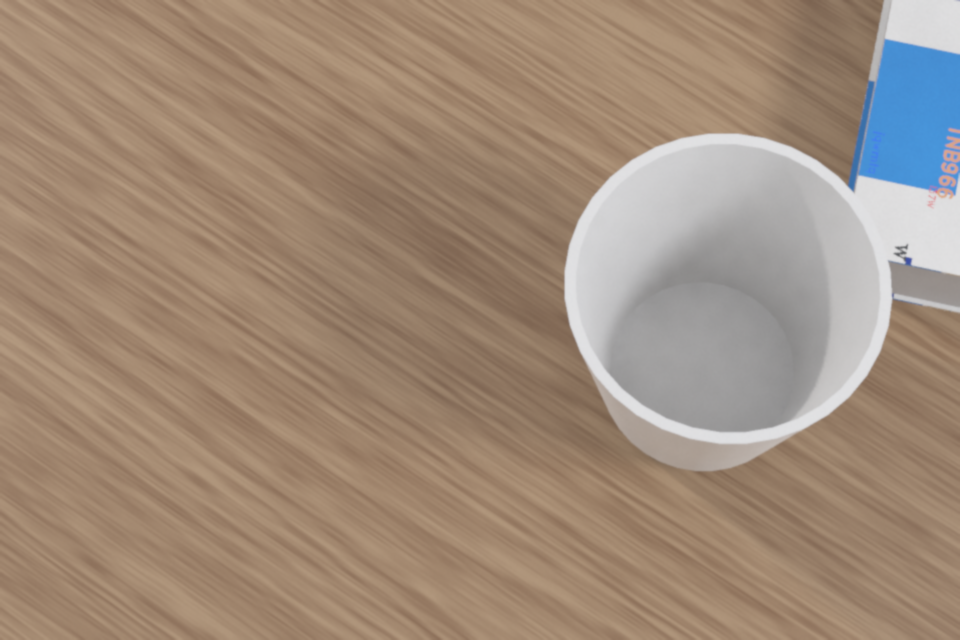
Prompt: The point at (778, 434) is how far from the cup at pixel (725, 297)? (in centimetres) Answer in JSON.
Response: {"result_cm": 10.3}

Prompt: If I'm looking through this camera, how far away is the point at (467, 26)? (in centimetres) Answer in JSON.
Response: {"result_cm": 72.2}

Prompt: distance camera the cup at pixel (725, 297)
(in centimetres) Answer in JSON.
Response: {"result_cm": 68.9}

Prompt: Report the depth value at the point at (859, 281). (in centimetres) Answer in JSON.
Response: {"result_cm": 62.1}

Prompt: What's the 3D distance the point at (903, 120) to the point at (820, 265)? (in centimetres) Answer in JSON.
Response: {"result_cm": 6.2}

